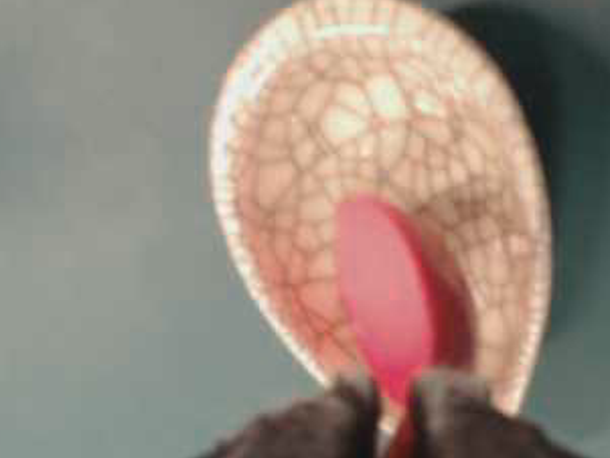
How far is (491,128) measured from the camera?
0.23 m

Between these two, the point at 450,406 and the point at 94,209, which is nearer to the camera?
the point at 450,406

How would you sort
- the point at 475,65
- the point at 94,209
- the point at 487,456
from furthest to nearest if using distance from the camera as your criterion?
the point at 94,209 → the point at 475,65 → the point at 487,456

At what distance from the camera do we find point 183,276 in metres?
0.27

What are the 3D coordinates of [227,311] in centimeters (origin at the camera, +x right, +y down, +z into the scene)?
(-1.6, 1.7, 27.2)

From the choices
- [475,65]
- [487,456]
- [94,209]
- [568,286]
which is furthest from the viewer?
[94,209]

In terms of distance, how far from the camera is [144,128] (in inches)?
10.72

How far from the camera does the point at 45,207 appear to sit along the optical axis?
28.2 centimetres

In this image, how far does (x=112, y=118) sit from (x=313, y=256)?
0.180ft

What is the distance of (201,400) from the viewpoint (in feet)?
0.91

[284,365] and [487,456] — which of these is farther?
[284,365]

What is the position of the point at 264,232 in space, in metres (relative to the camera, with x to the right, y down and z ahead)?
(-0.007, 0.001, 0.244)

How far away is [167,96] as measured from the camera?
10.62 inches

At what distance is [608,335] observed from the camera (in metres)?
0.25

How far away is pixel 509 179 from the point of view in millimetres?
229

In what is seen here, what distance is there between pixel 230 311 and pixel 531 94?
0.08 metres

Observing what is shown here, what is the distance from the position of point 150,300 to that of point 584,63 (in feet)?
0.33

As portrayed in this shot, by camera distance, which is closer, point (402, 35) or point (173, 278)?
point (402, 35)

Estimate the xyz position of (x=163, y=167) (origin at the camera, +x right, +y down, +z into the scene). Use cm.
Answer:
(-2.8, -1.2, 27.2)

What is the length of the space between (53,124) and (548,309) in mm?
108

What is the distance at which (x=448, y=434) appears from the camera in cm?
12.3

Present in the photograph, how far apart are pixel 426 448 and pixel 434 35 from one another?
0.11 m
